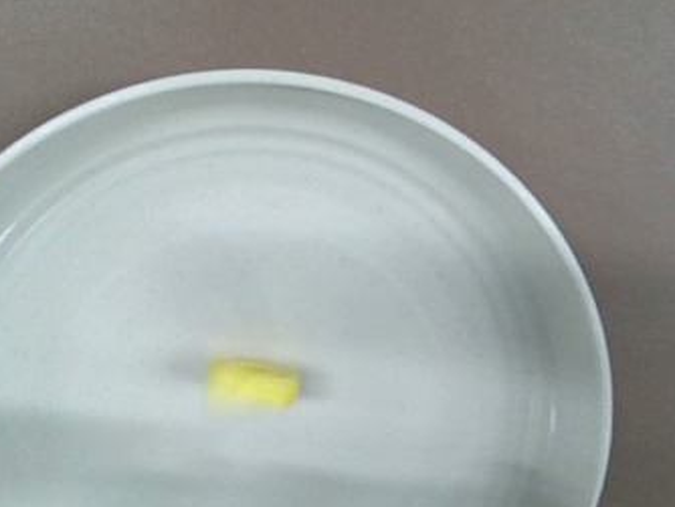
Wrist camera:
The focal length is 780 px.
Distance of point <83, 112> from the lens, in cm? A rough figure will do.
Around 18 centimetres.

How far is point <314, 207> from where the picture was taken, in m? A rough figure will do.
Around 0.22 metres.

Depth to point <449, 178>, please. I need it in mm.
Around 208 millimetres.

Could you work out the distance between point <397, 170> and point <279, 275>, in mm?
Around 44 millimetres.

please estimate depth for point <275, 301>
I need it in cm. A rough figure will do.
Around 22 centimetres.

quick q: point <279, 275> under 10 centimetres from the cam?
No.

